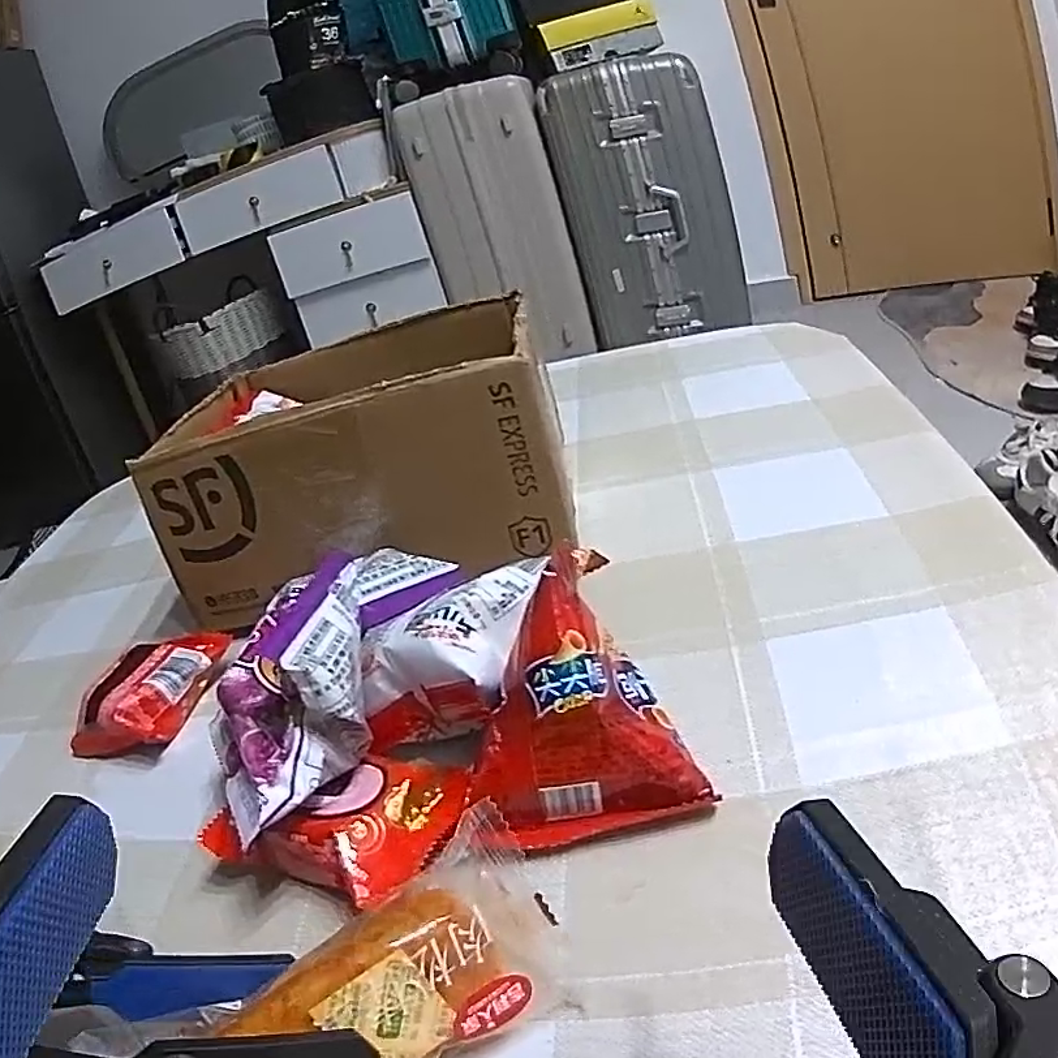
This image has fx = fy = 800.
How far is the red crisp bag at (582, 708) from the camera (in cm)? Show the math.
True size ≈ 6.3 cm
Edges: (475, 771), (642, 674)
Apparent size = √((642 − 475)² + (771 − 674)²) = 193 px
Depth = focal length × true size / apparent size = 800 × 6.3 / 193 = 26.1 cm
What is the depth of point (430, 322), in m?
0.48
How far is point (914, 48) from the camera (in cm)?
169.1
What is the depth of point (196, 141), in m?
1.93
